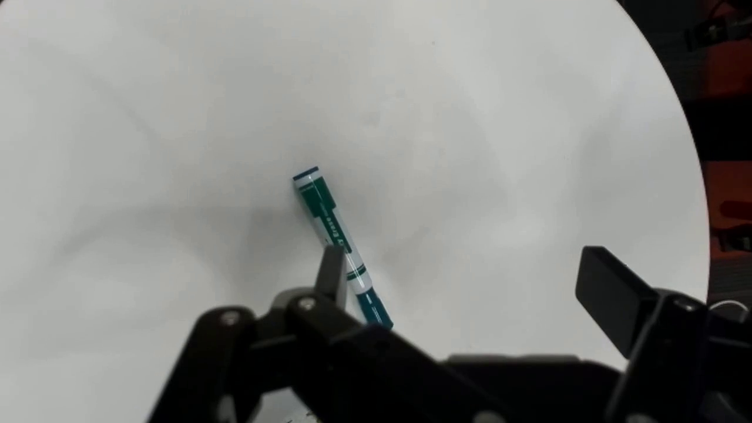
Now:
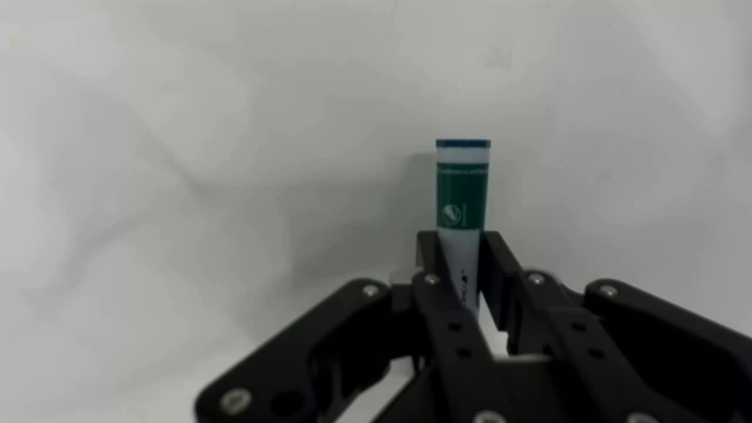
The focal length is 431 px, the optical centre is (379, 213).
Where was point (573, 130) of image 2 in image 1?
[411, 171]
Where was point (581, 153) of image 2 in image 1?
[414, 185]
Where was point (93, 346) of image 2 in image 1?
[44, 270]
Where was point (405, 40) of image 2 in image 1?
[316, 96]
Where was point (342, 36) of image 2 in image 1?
[276, 85]
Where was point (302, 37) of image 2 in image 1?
[249, 80]
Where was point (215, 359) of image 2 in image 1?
[142, 291]
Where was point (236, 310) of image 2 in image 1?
[166, 256]
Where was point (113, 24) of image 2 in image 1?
[116, 43]
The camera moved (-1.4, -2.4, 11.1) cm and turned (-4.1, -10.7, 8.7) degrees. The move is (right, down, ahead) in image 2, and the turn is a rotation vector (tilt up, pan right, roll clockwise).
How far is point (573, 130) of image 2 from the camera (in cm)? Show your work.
Same point in image 1: (411, 171)
Lens distortion: small
Without the rotation = (411, 171) rotated by (4.1, 10.7, -8.7) degrees = (485, 127)
Shift in x = 485 − 573 = -88 px
Pixels from centre = 485 − 379 = 106 px
Depth = (focal length × move right − pixels from centre × move ahead) / shift = (431 × (-1.4) − 106 × 11.1) / (-88) = (-603.4 − 1176.6) / (-88) = -1780 / (-88) = 20.2 cm
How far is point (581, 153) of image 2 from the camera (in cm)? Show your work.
Same point in image 1: (414, 185)
Lens distortion: small
Without the rotation = (414, 185) rotated by (4.1, 10.7, -8.7) degrees = (490, 141)
Shift in x = 490 − 581 = -91 px
Pixels from centre = 490 − 379 = 111 px
Depth = (focal length × move right − pixels from centre × move ahead) / shift = (431 × (-1.4) − 111 × 11.1) / (-91) = (-603.4 − 1232.1) / (-91) = -1835.5 / (-91) = 20.2 cm
